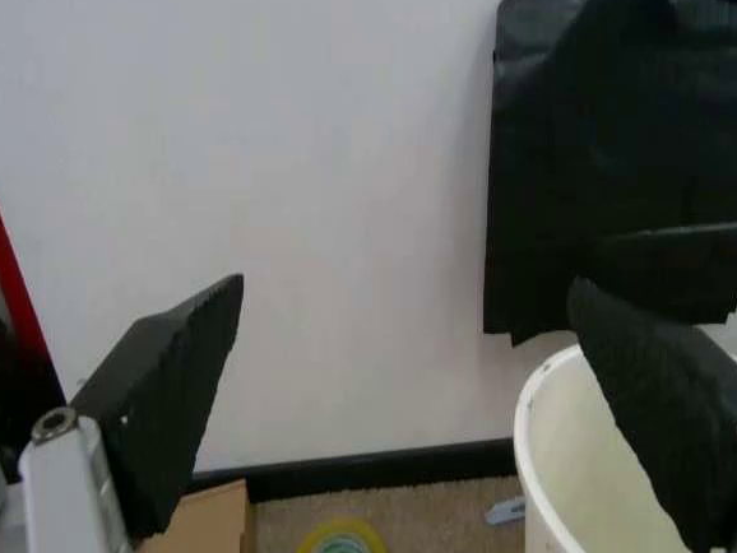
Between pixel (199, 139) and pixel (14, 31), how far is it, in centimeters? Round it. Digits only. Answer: 20
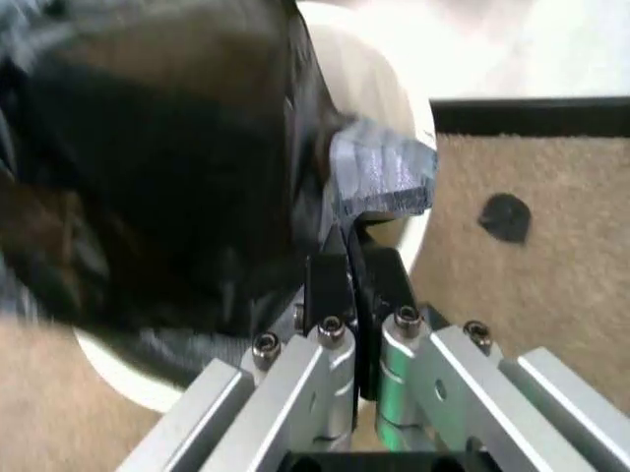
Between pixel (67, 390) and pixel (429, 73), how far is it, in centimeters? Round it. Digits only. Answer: 65
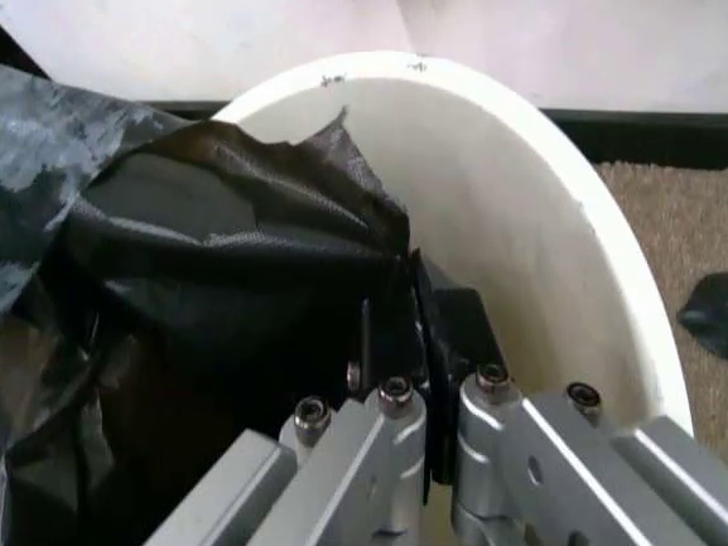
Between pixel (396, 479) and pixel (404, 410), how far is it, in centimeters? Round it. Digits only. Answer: 1
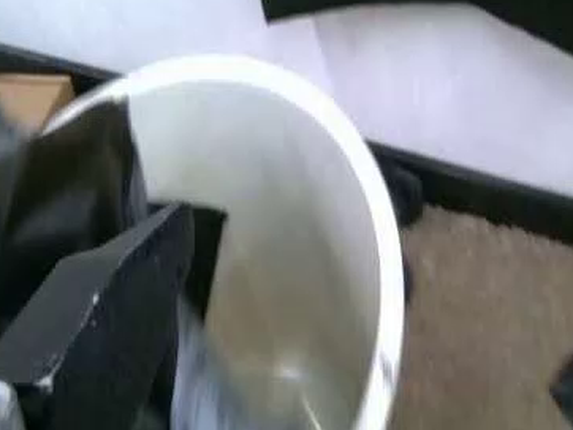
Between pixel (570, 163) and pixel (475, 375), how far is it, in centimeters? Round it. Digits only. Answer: 18
